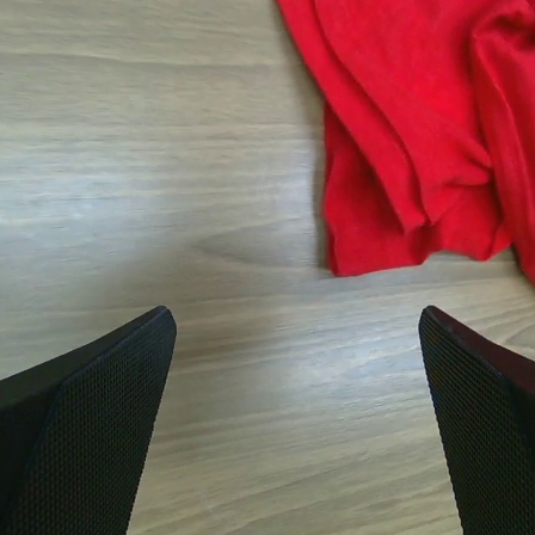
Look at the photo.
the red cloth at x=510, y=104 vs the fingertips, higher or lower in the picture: higher
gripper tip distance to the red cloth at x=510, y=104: 151 mm
